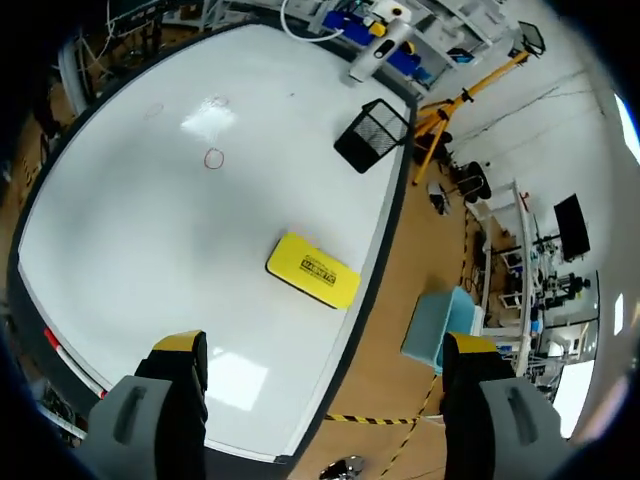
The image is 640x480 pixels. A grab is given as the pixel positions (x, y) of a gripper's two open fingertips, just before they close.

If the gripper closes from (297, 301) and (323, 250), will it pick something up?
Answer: Yes

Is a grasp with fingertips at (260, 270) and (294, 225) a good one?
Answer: No

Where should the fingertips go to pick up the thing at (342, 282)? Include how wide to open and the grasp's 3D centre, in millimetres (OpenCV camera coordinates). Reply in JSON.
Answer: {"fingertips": [[281, 294], [337, 258]], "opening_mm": 87, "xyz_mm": [-16, 37, 253]}

